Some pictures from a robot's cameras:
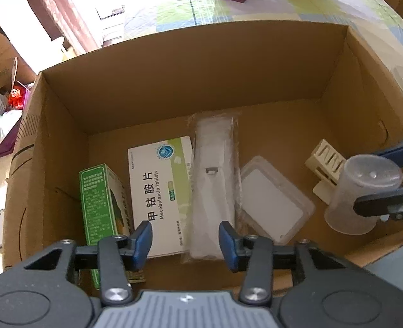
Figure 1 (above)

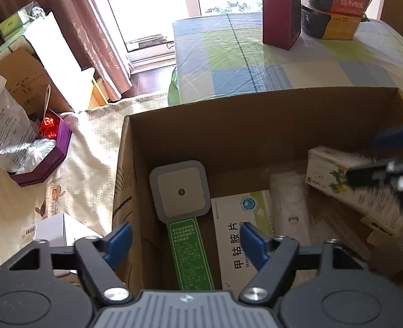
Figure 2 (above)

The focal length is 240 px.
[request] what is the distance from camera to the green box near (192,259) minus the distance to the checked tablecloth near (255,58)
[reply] -25.0 centimeters
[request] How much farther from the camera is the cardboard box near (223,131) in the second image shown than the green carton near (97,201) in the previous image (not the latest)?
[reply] 5.2 centimeters
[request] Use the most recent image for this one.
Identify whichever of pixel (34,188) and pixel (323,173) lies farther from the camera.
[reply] pixel (34,188)
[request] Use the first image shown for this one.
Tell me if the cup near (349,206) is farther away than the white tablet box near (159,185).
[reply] no
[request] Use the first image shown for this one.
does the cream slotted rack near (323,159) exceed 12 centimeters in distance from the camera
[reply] yes
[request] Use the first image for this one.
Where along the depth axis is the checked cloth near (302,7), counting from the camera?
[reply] 40.8 centimeters
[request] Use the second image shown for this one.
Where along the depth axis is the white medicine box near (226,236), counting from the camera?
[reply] 24.5 centimeters
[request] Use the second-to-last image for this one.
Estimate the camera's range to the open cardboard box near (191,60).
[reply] 22.0 centimeters
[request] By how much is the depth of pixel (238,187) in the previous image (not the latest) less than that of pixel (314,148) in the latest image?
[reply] 5.6 centimeters
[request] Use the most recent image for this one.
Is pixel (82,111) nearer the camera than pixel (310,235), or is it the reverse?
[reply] pixel (310,235)
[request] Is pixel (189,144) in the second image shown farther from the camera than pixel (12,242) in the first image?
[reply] yes
